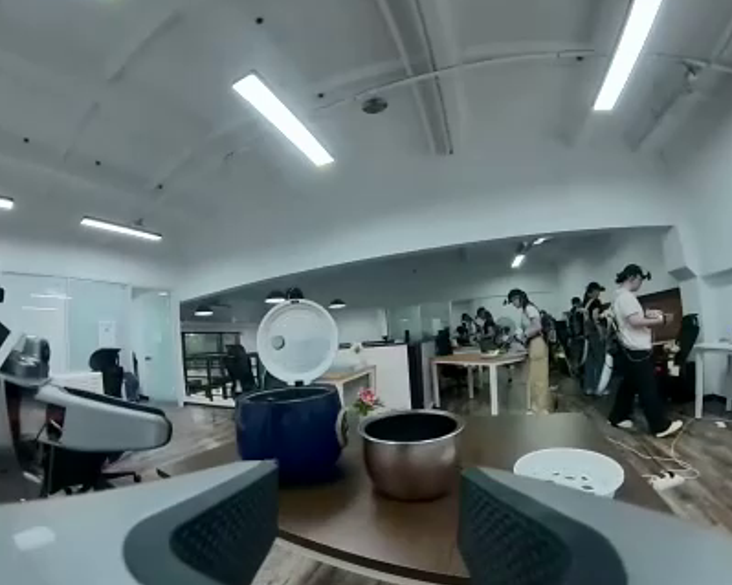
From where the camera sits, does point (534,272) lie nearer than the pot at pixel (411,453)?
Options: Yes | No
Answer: No
